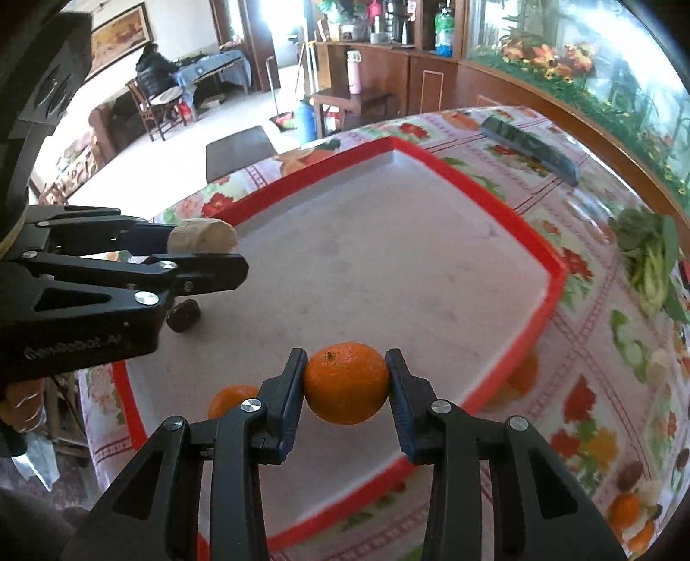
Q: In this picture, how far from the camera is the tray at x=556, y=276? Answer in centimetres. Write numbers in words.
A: fifteen centimetres
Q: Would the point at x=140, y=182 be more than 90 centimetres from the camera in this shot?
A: yes
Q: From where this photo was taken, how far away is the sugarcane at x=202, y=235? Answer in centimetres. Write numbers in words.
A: eleven centimetres
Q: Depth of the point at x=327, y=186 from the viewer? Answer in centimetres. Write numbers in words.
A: twenty-three centimetres
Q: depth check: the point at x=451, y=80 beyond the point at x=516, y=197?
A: yes
